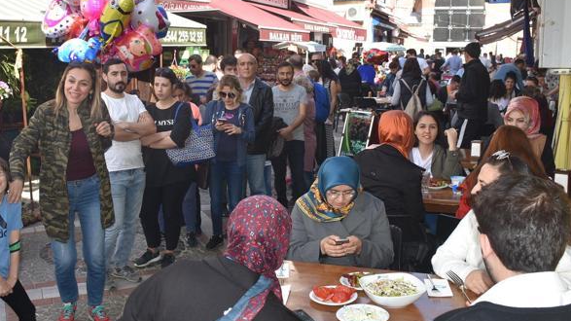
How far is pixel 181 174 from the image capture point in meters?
5.26

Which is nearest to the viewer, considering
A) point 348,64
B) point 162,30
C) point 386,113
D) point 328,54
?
point 386,113

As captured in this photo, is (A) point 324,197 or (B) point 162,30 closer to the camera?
(A) point 324,197

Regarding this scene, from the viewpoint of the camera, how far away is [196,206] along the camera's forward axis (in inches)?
246

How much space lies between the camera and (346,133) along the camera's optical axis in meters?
7.79

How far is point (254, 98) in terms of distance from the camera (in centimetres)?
624

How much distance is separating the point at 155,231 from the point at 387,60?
847 inches

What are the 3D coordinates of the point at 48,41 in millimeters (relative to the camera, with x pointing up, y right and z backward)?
(1498, -2985, -7149)

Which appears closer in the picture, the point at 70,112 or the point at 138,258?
the point at 70,112

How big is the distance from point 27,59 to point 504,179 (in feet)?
27.7

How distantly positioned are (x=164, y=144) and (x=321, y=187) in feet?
6.54

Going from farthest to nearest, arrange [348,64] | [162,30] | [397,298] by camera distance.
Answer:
[348,64] → [162,30] → [397,298]

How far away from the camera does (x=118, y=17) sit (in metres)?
6.80

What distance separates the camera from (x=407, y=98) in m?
10.2

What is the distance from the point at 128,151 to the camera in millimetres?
4647

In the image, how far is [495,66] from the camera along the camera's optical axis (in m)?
20.3

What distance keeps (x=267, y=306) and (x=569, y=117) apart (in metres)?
5.49

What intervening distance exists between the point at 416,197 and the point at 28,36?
5.17m

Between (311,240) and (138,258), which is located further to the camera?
(138,258)

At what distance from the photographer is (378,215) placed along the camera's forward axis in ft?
12.0

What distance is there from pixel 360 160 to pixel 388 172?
0.25 meters

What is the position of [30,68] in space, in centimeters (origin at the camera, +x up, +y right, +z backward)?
(145, -402, -897)

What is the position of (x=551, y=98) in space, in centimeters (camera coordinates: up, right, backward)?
(114, 488, -1097)
